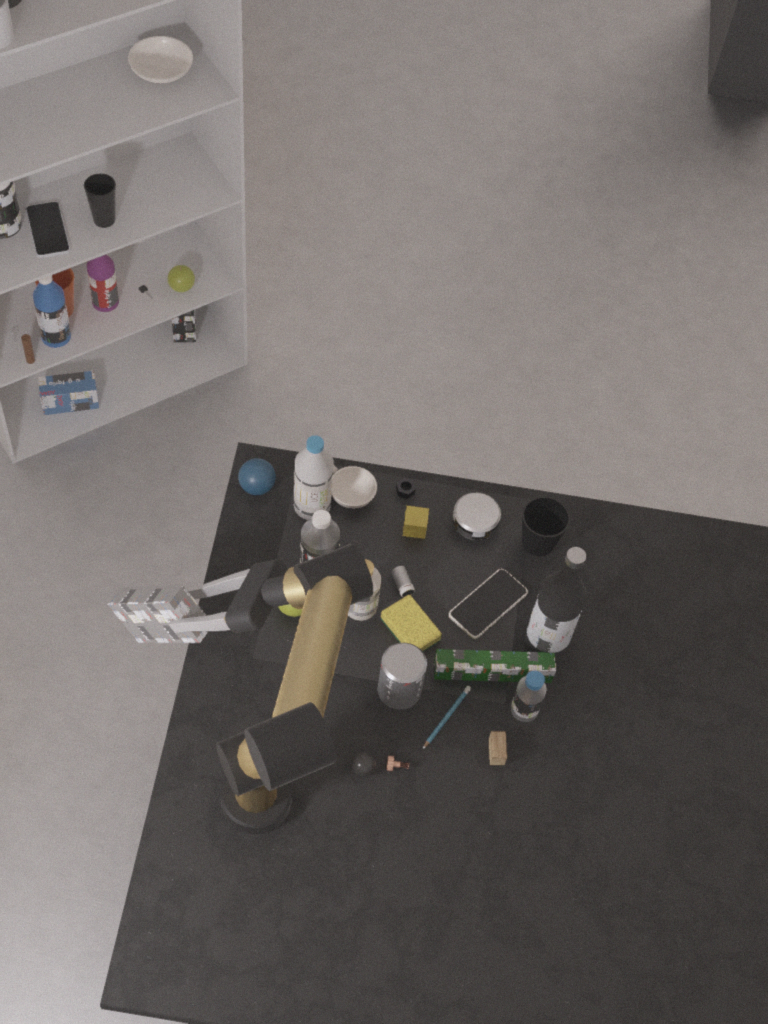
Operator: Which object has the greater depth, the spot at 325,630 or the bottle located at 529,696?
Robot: Depth comparison of the spot at 325,630 and the bottle located at 529,696: the farther is the bottle located at 529,696.
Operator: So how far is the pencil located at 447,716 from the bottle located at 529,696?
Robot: The bottle located at 529,696 lies at a distance from the pencil located at 447,716 of about 0.15 m.
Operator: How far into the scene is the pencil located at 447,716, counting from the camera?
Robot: The pencil located at 447,716 lies at roughly 2.43 m from the camera.
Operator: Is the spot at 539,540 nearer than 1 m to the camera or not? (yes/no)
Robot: no
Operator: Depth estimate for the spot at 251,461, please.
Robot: The range from the camera to the spot at 251,461 is 2.61 m.
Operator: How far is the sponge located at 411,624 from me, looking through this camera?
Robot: From the viewpoint of this photo, the sponge located at 411,624 is 2.49 m away.
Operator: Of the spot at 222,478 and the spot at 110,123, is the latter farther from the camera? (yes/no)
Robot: no
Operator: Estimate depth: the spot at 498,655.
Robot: The spot at 498,655 sits 2.45 m from the camera.
